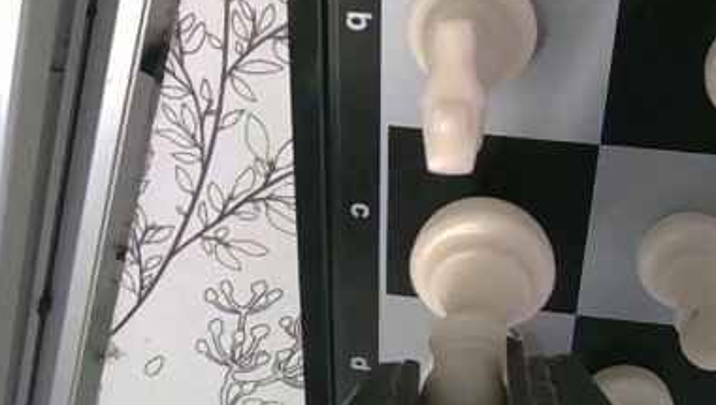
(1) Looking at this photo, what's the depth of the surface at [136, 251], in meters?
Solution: 0.169 m
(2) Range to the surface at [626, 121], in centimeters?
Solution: 11.3 cm
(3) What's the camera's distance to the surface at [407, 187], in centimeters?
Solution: 12.7 cm
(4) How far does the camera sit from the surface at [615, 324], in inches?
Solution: 5.2 in
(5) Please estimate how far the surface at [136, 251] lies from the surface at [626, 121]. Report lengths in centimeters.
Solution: 10.1 cm
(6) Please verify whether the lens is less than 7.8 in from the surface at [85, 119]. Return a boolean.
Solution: True
